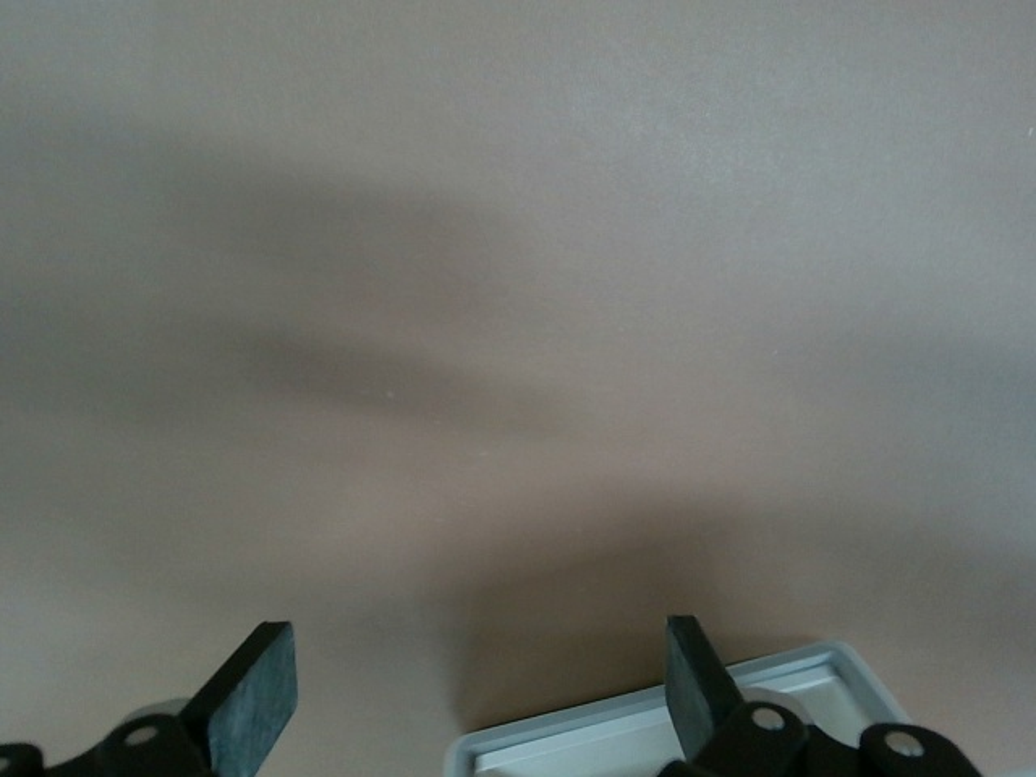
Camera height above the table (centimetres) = 33.1
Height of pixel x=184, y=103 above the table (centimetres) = 0.0
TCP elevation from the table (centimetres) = 19.9
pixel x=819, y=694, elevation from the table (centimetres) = 2.6
